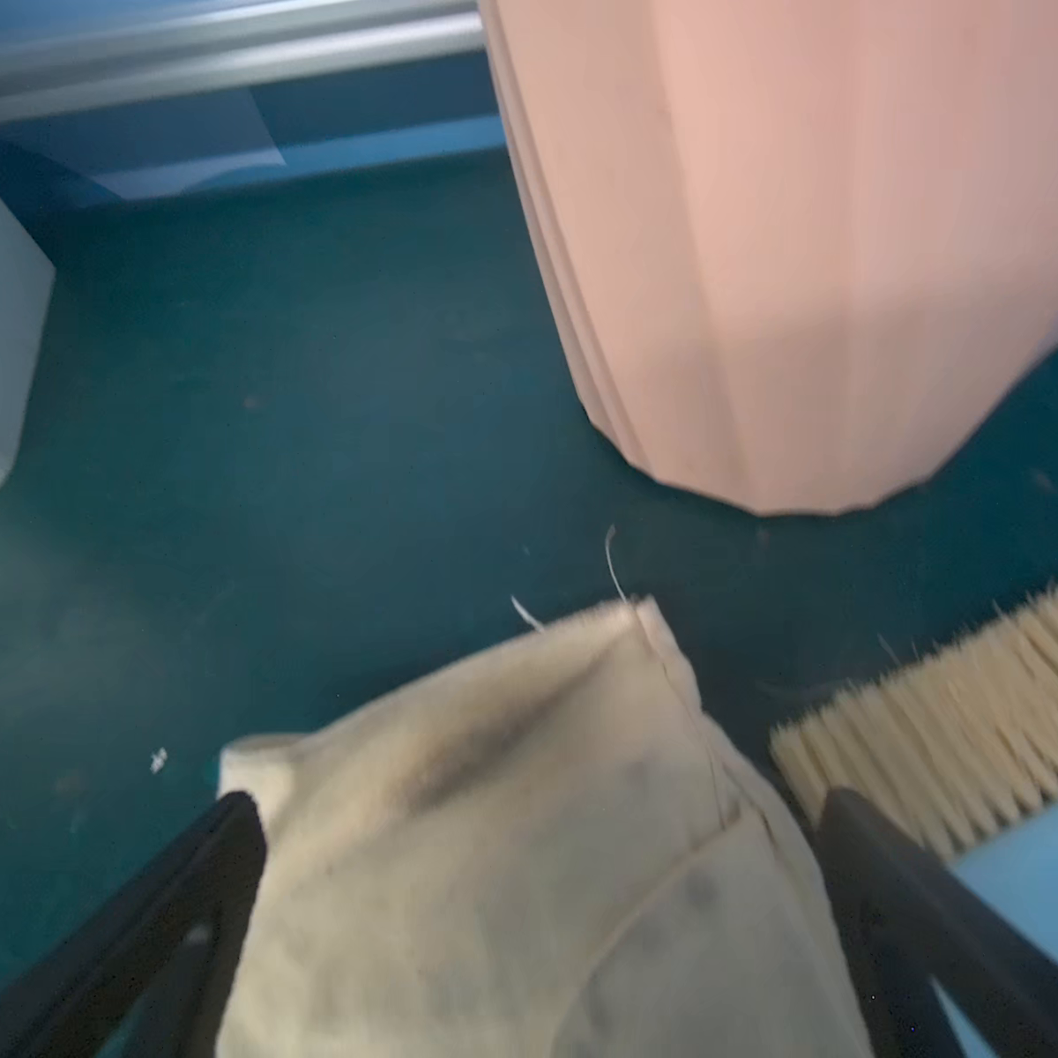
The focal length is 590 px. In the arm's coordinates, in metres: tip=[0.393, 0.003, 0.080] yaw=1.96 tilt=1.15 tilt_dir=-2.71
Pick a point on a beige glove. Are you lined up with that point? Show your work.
Beige glove: at (490, 825)
Going straight down, the gripper lands at: (557, 905)
Gap right in the image ≈ -0.017 m
Gap up in the image ≈ 0.016 m
Image right, in the arm's axes = (cos(yaw), sin(yaw)) = (cos(1.96), sin(1.96)) = (-0.379, 0.925)
Image up, in the arm's axes = (-sin(yaw), cos(yaw)) = (-0.925, -0.379)
Move = gap right · image right + gap up · image up = -0.017 · (-0.379, 0.925) + 0.016 · (-0.925, -0.379) = (-0.008, -0.022) m
New position = tip + move = (0.393, 0.003) + (-0.008, -0.022) = (0.385, -0.019) m
Length of the move = √((-0.008)² + (-0.022)²) = 0.023 m
Lined up (within 0.02 m)? 0.023 ≥ 0.02, so no
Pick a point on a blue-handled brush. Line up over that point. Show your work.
Blue-handled brush: at (1011, 697)
Going straight down, the gripper lands at: (557, 905)
Gap right in the image ≈ 0.128 m
Gap up in the image ≈ 0.045 m
Image right, in the arm's axes = (cos(yaw), sin(yaw)) = (cos(1.96), sin(1.96)) = (-0.379, 0.925)
Image up, in the arm's axes = (-sin(yaw), cos(yaw)) = (-0.925, -0.379)
Move = gap right · image right + gap up · image up = 0.128 · (-0.379, 0.925) + 0.045 · (-0.925, -0.379) = (-0.090, 0.101) m
New position = tip + move = (0.393, 0.003) + (-0.090, 0.101) = (0.303, 0.104) m
Length of the move = √((-0.090)² + 0.101²) = 0.135 m
Lined up before moving (within 0.02 m)? 0.135 ≥ 0.02, so no
